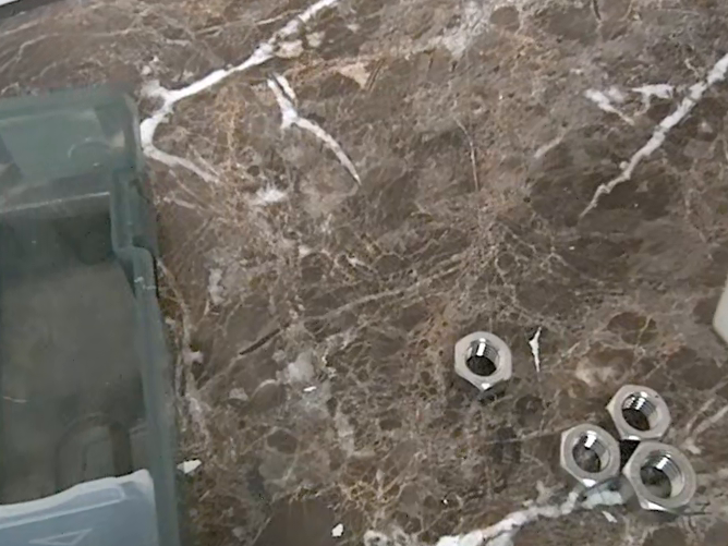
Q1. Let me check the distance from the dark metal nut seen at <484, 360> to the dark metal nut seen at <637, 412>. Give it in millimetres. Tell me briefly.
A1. About 60 millimetres apart.

